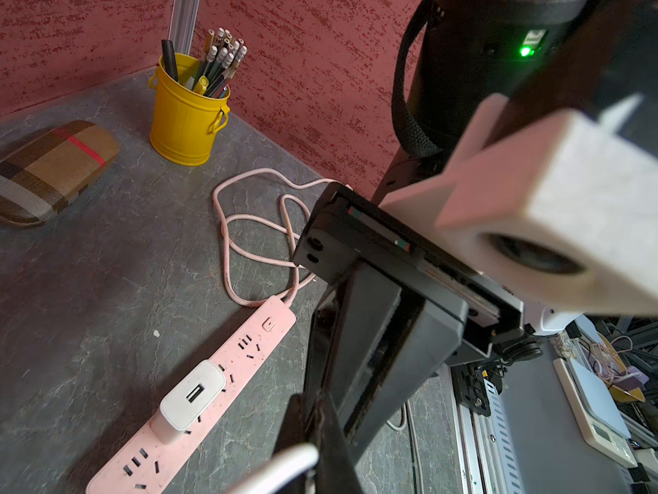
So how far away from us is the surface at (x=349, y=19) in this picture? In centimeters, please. 53.5 centimeters.
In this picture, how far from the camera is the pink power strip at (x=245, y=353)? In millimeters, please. 298 millimeters.
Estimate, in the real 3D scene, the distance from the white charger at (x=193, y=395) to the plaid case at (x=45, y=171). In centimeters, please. 27.5 centimeters.
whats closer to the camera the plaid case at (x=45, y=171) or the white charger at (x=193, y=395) The white charger.
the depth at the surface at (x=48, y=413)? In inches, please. 8.3 inches.
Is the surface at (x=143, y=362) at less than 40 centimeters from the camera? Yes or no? Yes.
